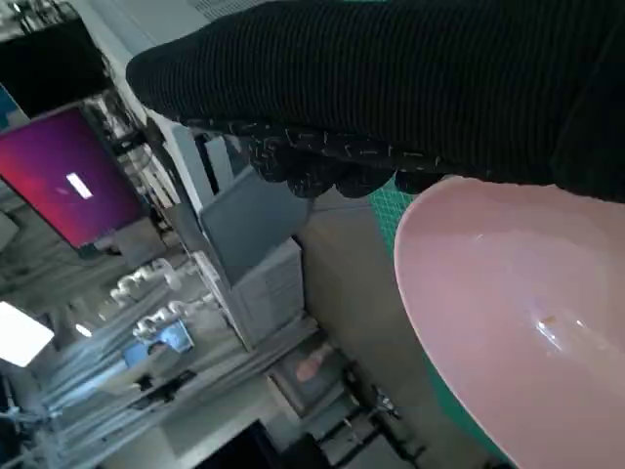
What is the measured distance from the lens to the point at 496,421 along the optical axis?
0.206 meters

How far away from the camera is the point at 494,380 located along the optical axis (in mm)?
214

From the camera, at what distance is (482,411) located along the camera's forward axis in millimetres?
209

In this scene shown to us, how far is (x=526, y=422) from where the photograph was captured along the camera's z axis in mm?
201

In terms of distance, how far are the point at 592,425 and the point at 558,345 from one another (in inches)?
1.54

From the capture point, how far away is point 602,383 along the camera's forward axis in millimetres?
196

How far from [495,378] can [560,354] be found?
36 mm

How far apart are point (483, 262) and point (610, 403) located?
88mm

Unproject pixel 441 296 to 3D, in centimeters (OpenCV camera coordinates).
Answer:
(7.2, 3.5, 21.5)

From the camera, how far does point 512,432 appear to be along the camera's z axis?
0.201 meters

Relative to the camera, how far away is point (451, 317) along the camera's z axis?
8.63 inches

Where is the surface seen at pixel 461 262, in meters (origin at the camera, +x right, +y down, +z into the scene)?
(0.079, 0.015, 0.207)

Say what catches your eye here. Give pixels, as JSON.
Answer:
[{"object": "glove", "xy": [410, 88]}]

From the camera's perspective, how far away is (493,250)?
20.1 centimetres

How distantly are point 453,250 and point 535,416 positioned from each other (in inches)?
3.76
